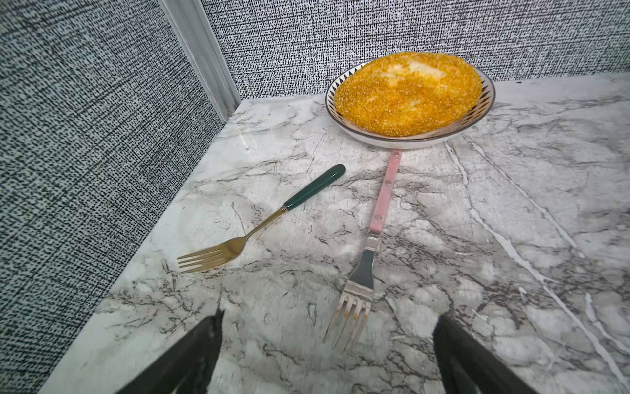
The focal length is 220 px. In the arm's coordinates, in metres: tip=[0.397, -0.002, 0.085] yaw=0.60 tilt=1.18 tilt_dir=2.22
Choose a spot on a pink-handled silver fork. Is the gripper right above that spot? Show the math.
Pink-handled silver fork: at (371, 259)
Where the gripper would land: (336, 355)
Gap right in the image ≈ 0.034 m
Gap up in the image ≈ 0.064 m
Image right, in the arm's axes = (cos(yaw), sin(yaw)) = (cos(0.60), sin(0.60)) = (0.825, 0.565)
Image up, in the arm's axes = (-sin(yaw), cos(yaw)) = (-0.565, 0.825)
Move = gap right * image right + gap up * image up = 0.034 * (0.825, 0.565) + 0.064 * (-0.565, 0.825) = (-0.008, 0.072) m
Target = tip + move = (0.397, -0.002) + (-0.008, 0.072) = (0.389, 0.070) m
Distance to move = sqrt((-0.008)^2 + 0.072^2) = 0.072 m
Lined up (within 0.02 m)? 0.072 >= 0.02, so no
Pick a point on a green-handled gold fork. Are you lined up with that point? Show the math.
Green-handled gold fork: at (260, 228)
Where the gripper would land: (336, 355)
Gap right in the image ≈ -0.074 m
Gap up in the image ≈ 0.105 m
Image right, in the arm's axes = (cos(yaw), sin(yaw)) = (cos(0.60), sin(0.60)) = (0.825, 0.565)
Image up, in the arm's axes = (-sin(yaw), cos(yaw)) = (-0.565, 0.825)
Move = gap right * image right + gap up * image up = -0.074 * (0.825, 0.565) + 0.105 * (-0.565, 0.825) = (-0.120, 0.045) m
Target = tip + move = (0.397, -0.002) + (-0.120, 0.045) = (0.277, 0.043) m
Distance to move = sqrt((-0.120)^2 + 0.045^2) = 0.128 m
Lined up (within 0.02 m)? 0.128 >= 0.02, so no
